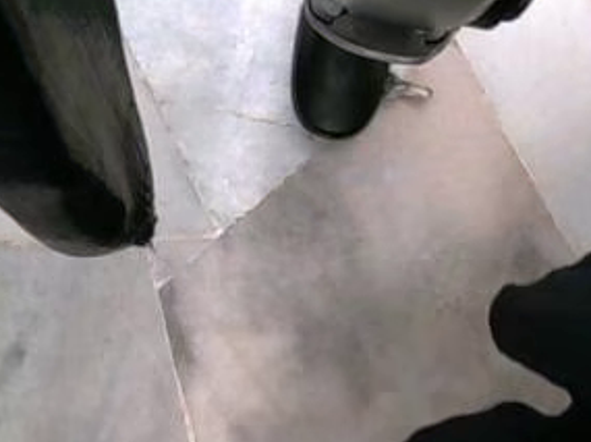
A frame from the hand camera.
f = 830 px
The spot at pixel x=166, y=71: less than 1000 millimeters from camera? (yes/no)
yes

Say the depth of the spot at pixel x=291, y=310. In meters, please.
0.615 meters

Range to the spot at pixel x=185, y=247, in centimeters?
61.8 centimeters

